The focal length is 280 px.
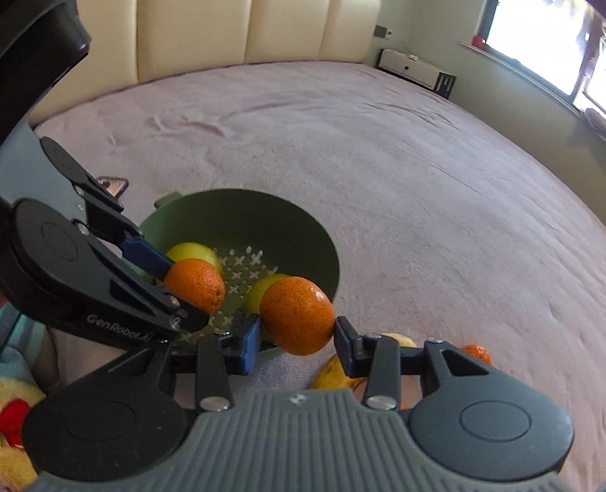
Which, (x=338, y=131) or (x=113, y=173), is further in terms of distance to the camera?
(x=338, y=131)

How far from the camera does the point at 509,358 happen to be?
11.24 inches

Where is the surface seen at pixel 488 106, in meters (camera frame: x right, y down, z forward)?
(1.441, -1.134, 1.583)

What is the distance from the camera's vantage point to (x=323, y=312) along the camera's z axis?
13.7 cm

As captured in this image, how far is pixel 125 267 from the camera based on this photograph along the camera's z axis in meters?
0.114

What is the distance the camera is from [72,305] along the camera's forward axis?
0.069 meters

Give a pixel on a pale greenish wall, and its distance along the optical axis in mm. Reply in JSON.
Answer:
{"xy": [510, 95], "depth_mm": 1398}

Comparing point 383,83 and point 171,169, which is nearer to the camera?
point 171,169

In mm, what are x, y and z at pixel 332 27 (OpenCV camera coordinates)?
(178, -1194, 1129)

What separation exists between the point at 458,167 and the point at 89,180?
2.524 ft

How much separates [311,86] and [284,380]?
0.953m

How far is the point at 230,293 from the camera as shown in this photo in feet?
1.014

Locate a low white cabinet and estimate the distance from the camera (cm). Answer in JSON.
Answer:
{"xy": [410, 67], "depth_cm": 154.6}

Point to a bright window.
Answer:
[546, 38]

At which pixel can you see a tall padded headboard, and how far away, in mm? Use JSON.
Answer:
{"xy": [245, 34], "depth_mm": 896}

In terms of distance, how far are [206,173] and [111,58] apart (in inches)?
28.45

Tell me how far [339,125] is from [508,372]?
638mm

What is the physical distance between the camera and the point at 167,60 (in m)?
0.773

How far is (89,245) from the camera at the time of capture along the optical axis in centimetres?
9.9

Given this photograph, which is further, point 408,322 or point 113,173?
point 113,173

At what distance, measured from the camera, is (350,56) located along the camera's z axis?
54.37 inches
